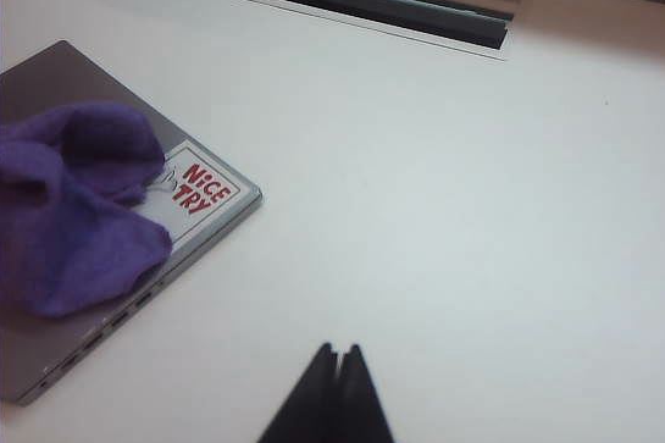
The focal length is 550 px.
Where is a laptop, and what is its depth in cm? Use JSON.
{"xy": [38, 348], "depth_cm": 39.1}
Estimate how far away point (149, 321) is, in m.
0.423
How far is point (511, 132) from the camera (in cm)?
52.8
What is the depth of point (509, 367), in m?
0.393
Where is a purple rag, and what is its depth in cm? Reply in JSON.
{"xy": [73, 250], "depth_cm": 41.6}
